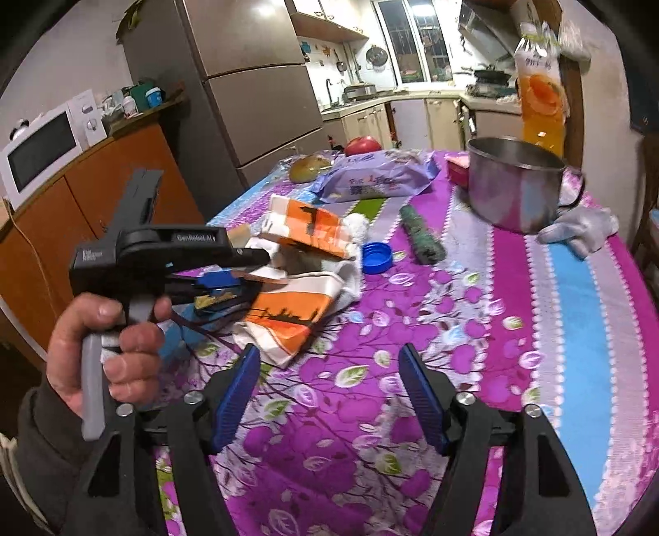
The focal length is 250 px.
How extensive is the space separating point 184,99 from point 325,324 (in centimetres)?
95.0

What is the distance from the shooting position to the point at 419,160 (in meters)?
0.337

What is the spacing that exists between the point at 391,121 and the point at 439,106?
1.917ft

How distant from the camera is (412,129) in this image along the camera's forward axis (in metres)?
2.367

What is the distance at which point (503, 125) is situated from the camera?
3.059 ft

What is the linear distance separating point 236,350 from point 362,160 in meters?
0.325

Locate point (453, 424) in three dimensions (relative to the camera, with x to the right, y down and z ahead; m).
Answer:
(0.042, 0.048, 0.067)

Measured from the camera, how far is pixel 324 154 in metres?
0.504

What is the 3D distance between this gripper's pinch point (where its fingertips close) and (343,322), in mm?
90

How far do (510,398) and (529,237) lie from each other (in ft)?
0.667

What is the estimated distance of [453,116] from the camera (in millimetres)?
2026

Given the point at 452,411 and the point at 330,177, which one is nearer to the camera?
the point at 452,411

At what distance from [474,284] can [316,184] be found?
0.972 ft

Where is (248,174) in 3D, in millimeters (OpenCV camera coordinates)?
(-275, -369, 781)

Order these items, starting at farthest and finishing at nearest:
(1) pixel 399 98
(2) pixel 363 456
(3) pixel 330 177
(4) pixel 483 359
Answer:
(1) pixel 399 98
(3) pixel 330 177
(4) pixel 483 359
(2) pixel 363 456

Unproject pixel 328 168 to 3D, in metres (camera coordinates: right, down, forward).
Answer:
(0.000, -0.241, 0.500)

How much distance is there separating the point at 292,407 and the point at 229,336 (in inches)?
4.27

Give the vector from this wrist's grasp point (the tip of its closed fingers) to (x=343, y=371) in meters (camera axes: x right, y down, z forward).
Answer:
(0.010, 0.031, 0.053)

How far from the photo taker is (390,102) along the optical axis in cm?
224.4

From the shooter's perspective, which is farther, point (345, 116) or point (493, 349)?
point (345, 116)

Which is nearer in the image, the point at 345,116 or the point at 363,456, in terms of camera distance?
the point at 363,456

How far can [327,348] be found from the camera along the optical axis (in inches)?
7.94

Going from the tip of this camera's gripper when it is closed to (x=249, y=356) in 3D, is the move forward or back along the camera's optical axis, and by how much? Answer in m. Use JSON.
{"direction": "back", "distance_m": 0.020}

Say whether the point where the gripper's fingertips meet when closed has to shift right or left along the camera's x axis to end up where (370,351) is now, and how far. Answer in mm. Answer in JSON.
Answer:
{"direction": "right", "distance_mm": 31}

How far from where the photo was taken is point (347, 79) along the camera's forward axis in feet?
7.693

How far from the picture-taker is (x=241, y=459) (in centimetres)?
14.4

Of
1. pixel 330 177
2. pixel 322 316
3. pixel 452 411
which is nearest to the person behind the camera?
pixel 452 411
